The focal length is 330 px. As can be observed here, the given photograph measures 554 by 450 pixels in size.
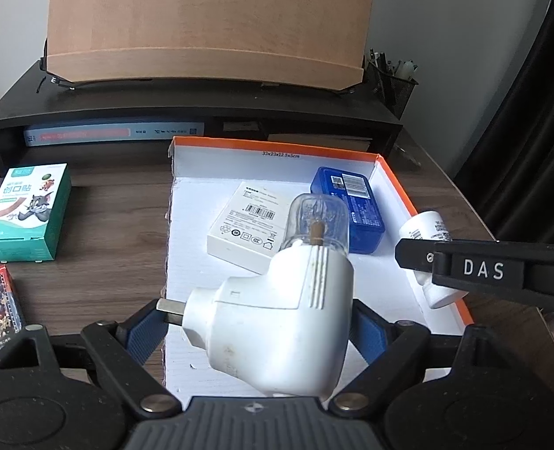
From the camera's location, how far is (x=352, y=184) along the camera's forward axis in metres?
0.333

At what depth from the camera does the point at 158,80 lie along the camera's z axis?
0.326 metres

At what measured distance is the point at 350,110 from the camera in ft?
1.227

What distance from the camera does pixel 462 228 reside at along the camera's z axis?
1.290 ft

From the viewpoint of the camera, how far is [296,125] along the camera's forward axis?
38.2 centimetres

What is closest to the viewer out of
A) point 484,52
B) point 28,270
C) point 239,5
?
point 28,270

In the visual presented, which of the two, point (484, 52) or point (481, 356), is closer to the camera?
point (481, 356)

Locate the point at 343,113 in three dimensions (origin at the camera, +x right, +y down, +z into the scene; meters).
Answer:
(0.078, -0.130, 0.363)

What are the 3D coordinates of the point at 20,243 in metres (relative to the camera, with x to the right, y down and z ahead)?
(-0.207, 0.015, 0.207)

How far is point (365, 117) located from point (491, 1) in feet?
1.686

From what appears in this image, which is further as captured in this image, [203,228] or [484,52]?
[484,52]

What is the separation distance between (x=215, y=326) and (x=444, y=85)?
73.1 centimetres

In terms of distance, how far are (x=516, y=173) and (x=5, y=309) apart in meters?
0.891

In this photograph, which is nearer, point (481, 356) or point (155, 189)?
point (481, 356)

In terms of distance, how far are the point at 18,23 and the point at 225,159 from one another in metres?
0.419

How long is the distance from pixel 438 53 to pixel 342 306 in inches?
26.02

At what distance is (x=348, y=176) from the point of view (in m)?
0.342

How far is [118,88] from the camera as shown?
308 millimetres

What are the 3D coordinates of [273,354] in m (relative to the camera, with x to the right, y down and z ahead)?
(-0.001, 0.044, 0.106)

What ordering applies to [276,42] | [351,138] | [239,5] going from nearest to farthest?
[239,5] → [276,42] → [351,138]

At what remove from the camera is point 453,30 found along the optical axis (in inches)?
20.26

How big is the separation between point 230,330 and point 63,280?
19.3 cm

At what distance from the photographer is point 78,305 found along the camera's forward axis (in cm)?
21.4
